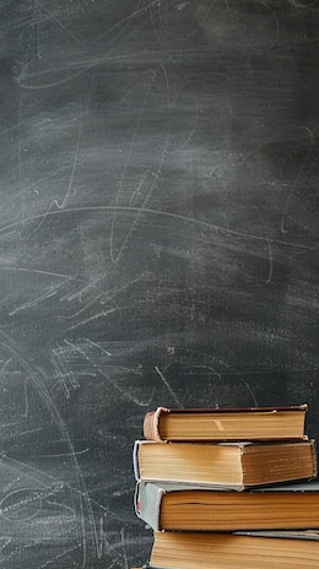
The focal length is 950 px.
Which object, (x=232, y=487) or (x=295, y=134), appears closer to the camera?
(x=232, y=487)

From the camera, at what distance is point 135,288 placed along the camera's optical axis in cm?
200

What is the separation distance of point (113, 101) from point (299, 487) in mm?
932

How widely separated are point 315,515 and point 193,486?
0.22 m

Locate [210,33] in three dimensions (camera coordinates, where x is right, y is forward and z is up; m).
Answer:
(0.11, 2.07, 0.54)

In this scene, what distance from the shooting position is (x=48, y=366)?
1.99 metres

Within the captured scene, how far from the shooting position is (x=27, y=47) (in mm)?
2103

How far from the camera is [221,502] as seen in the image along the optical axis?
1.60 metres

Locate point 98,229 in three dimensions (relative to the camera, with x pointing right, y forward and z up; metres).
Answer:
(-0.13, 2.03, 0.12)

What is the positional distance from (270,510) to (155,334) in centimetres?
51

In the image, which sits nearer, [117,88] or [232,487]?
[232,487]

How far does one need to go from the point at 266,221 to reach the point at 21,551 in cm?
85

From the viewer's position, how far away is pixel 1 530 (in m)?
1.95

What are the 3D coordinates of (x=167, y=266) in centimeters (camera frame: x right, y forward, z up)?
(2, 200, 4)

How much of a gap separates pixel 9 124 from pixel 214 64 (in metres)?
0.46

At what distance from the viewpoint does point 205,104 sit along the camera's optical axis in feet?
6.73

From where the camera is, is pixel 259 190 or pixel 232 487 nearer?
pixel 232 487

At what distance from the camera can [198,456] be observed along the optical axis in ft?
5.34

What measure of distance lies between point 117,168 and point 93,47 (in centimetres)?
27

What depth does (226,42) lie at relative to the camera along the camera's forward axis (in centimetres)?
207

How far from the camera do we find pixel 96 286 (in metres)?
2.01
